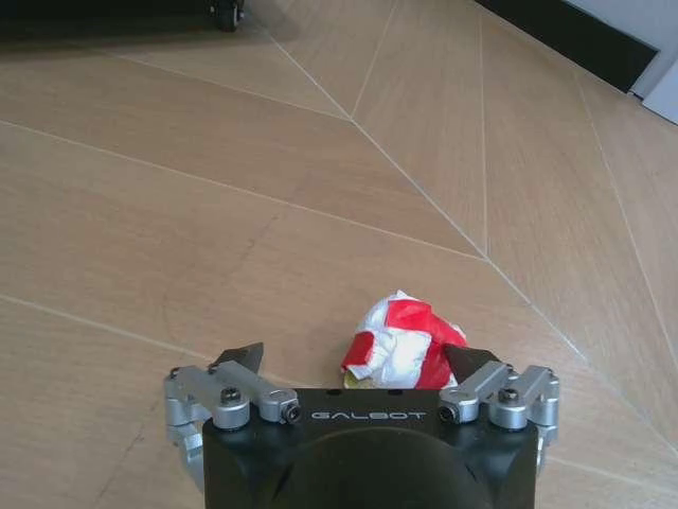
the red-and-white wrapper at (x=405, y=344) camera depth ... 8.1 inches
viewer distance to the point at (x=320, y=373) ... 9.3 inches
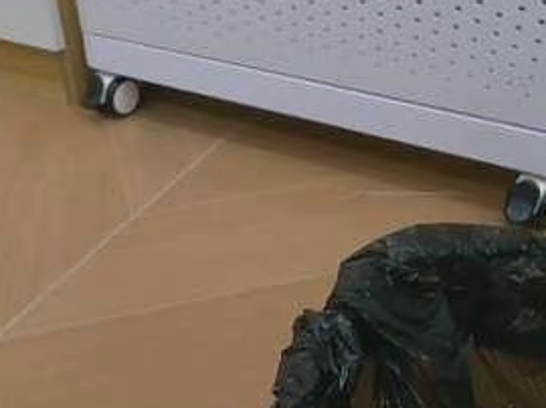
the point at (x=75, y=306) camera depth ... 26.4 inches
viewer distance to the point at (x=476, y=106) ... 27.9 inches
